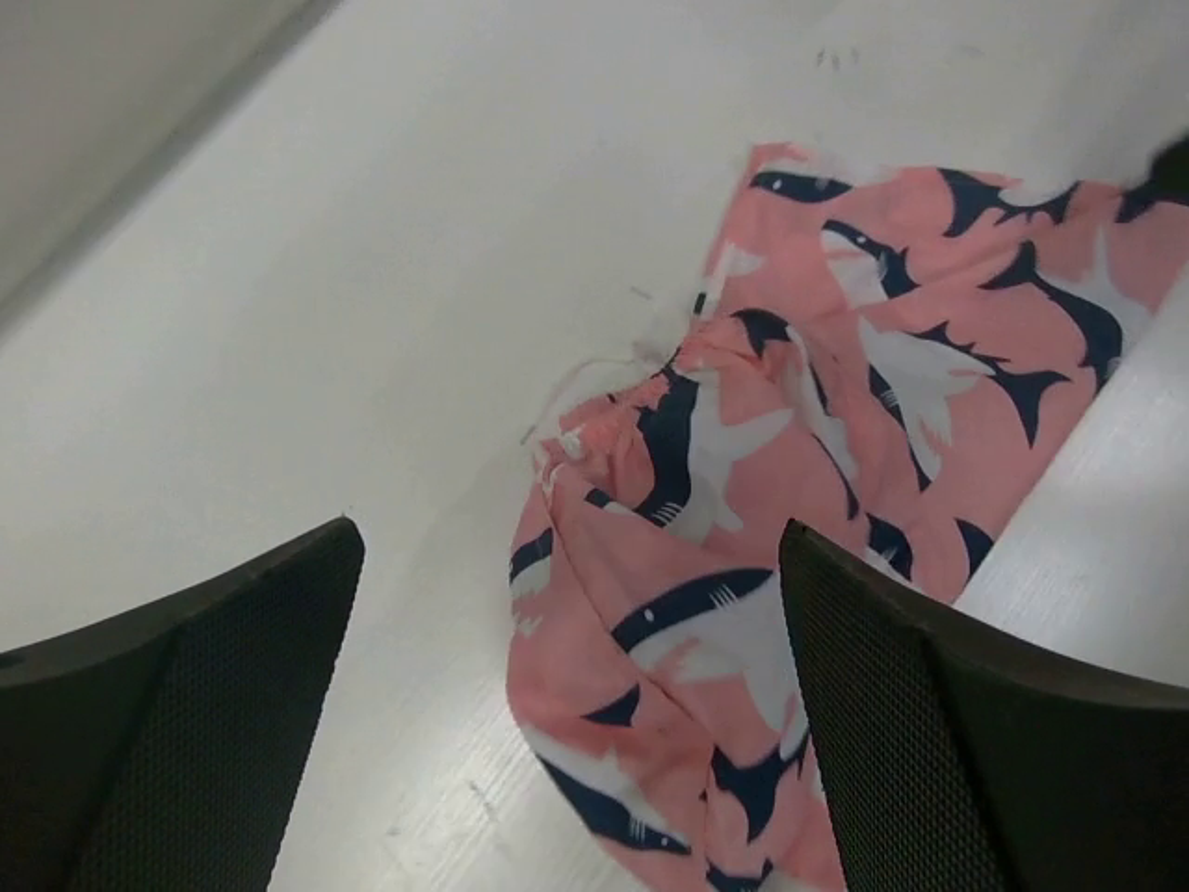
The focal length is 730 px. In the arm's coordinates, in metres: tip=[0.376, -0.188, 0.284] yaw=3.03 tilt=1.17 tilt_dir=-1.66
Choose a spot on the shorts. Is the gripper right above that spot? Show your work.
Shorts: at (838, 446)
Where the gripper would land: (601, 597)
Offset right in the picture ≈ 0.104 m
Offset up in the picture ≈ 0.069 m
Picture right, in the arm's axes = (cos(yaw), sin(yaw)) = (cos(3.03), sin(3.03)) = (-0.994, 0.111)
Picture up, in the arm's axes = (-sin(yaw), cos(yaw)) = (-0.111, -0.994)
Move = offset right × picture right + offset up × picture up = 0.104 × (-0.994, 0.111) + 0.069 × (-0.111, -0.994) = (-0.111, -0.057) m
Target = tip + move = (0.376, -0.188) + (-0.111, -0.057) = (0.265, -0.245) m
Length of the move = √((-0.111)² + (-0.057)²) = 0.125 m
Lined up (within 0.02 m)? 0.125 ≥ 0.02, so no
